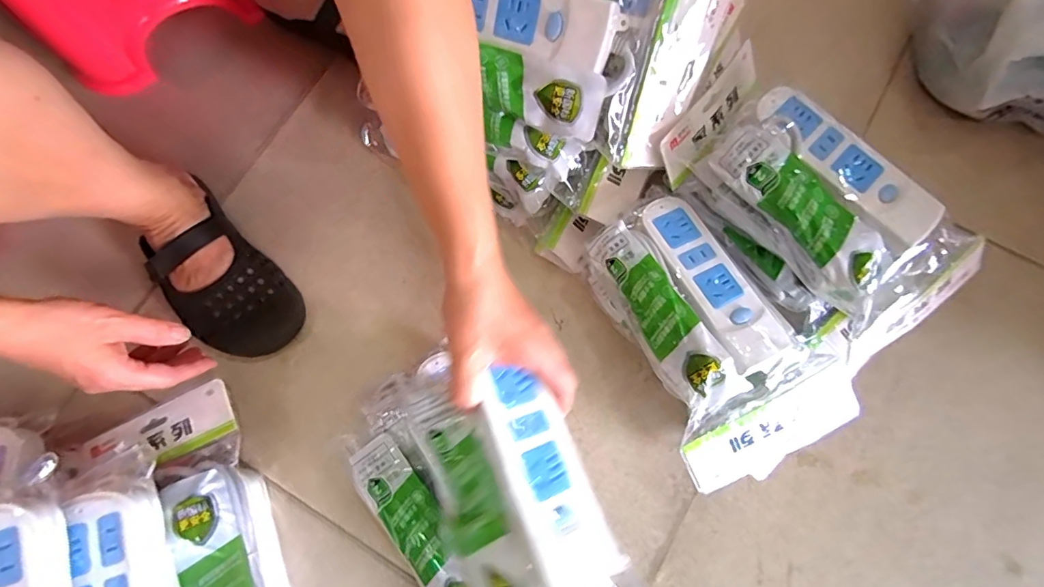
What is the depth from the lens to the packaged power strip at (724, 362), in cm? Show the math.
Edge pixels: (644, 203), (781, 462)
Physical size parallel to the image plane ≈ 25.5 cm
Size in the image = √((781 − 644)² + (462 − 203)²) = 293 px
Focal length ≈ 480 px
Depth = focal length × physical size ÷ size in the image = 480 × 25.5 ÷ 293 = 41.8 cm
